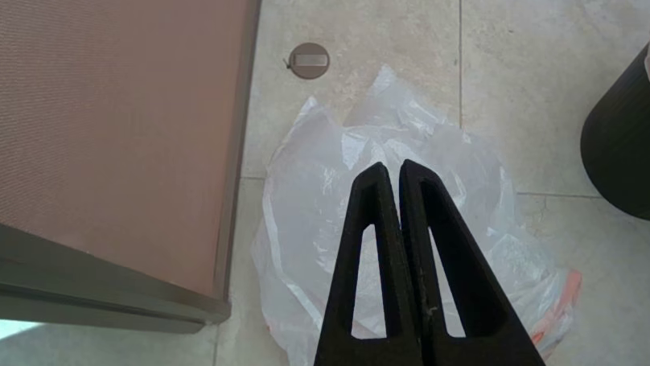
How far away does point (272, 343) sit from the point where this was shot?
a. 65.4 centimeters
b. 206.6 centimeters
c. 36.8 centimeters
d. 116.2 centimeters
a.
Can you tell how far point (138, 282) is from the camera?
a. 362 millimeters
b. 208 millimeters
a.
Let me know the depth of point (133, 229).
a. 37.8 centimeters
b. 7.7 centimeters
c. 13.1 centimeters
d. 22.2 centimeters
a.
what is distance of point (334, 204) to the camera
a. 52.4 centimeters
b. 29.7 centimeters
a.
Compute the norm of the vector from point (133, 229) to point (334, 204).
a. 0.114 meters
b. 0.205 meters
b.
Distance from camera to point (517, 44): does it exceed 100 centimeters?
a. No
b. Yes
a.
